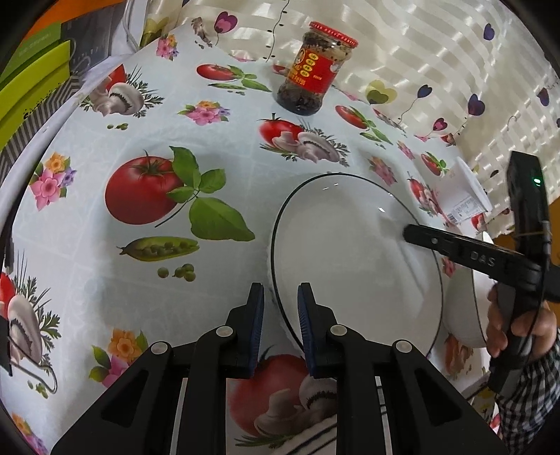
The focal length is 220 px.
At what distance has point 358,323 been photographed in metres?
0.15

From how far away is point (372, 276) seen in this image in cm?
16.7

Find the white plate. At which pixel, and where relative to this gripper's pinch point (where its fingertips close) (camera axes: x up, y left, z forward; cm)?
(350, 263), offset (1.2, -5.8, 3.5)

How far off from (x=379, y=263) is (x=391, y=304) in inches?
1.49

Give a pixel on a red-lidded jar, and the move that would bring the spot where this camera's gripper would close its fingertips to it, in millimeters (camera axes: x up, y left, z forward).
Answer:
[315,70], offset (235, -45, 73)

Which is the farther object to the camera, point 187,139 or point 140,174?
point 187,139

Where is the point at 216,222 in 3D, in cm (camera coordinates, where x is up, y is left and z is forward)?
(0.9, 4.5, 15.3)

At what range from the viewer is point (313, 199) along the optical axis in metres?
0.17

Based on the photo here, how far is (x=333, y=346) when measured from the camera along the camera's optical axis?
71 mm

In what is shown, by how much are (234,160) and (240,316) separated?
0.14 m

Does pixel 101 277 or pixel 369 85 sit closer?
pixel 101 277

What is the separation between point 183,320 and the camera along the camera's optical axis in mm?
116

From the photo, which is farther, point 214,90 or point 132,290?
point 214,90

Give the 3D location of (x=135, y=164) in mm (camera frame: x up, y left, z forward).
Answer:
(60, 123, 148)

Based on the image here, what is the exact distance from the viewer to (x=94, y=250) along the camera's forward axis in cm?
10.9

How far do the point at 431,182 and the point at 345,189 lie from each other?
0.30 metres

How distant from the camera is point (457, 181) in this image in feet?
0.85

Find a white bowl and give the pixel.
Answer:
(461, 308)

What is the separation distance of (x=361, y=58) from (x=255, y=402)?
51.4cm

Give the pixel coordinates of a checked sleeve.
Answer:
(525, 402)

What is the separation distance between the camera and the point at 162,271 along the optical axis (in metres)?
0.12
